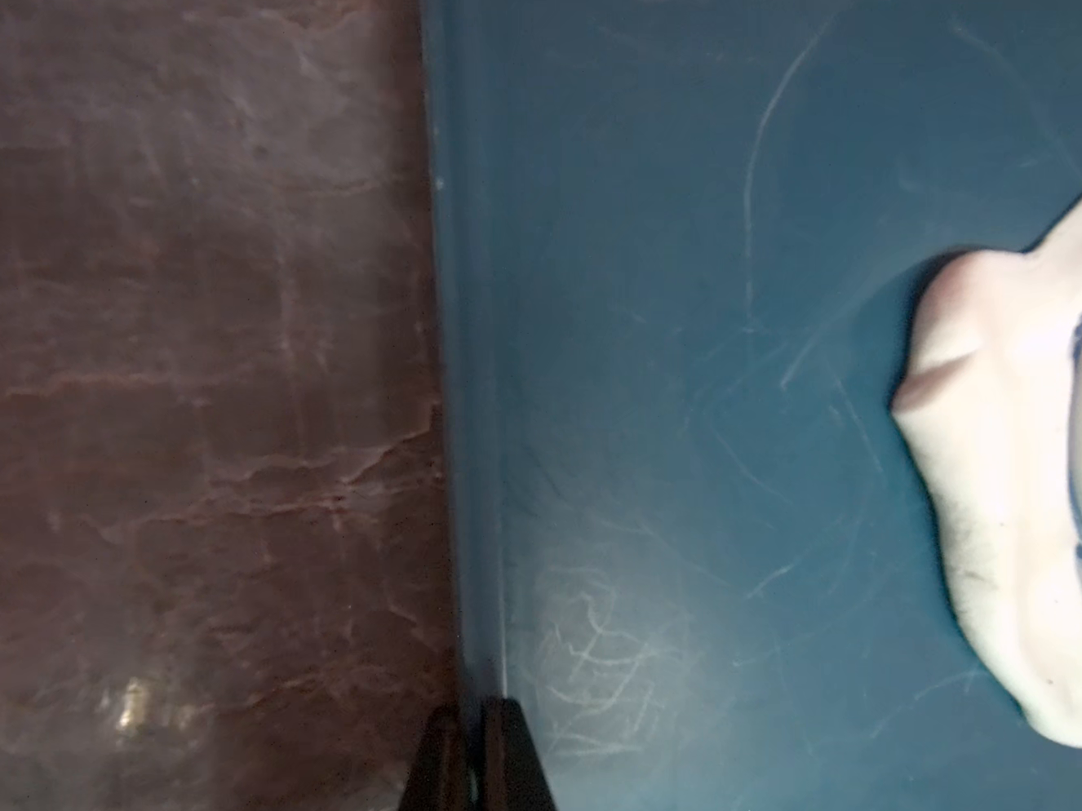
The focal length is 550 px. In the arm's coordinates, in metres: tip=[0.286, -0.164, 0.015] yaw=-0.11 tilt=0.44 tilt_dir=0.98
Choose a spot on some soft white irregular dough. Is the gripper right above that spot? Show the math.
Soft white irregular dough: pixel (984, 392)
Going straight down, the gripper lands at: (472, 717)
Error right in the image ≈ 0.097 m
Error up in the image ≈ 0.053 m
Image right, in the arm's axes = (cos(yaw), sin(yaw)) = (cos(-0.11), sin(-0.11)) = (0.994, -0.110)
Image up, in the arm's axes = (-sin(yaw), cos(yaw)) = (0.110, 0.994)
Move = error right * image right + error up * image up = 0.097 * (0.994, -0.110) + 0.053 * (0.110, 0.994) = (0.102, 0.042) m
Goal = tip + move = (0.286, -0.164) + (0.102, 0.042) = (0.388, -0.122) m
Length of the move = sqrt(0.102^2 + 0.042^2) = 0.110 m
Lined up (within 0.02 m)? 0.110 >= 0.02, so no
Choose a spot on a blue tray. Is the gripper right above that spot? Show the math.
Blue tray: pixel (734, 124)
Going straight down, the gripper lands at: (472, 717)
Error right in the image ≈ 0.045 m
Error up in the image ≈ 0.096 m
Image right, in the arm's axes = (cos(yaw), sin(yaw)) = (cos(-0.11), sin(-0.11)) = (0.994, -0.110)
Image up, in the arm's axes = (-sin(yaw), cos(yaw)) = (0.110, 0.994)
Move = error right * image right + error up * image up = 0.045 * (0.994, -0.110) + 0.096 * (0.110, 0.994) = (0.055, 0.090) m
Goal = tip + move = (0.286, -0.164) + (0.055, 0.090) = (0.341, -0.074) m
Length of the move = sqrt(0.055^2 + 0.090^2) = 0.105 m
Lined up (within 0.02 m)? 0.105 >= 0.02, so no
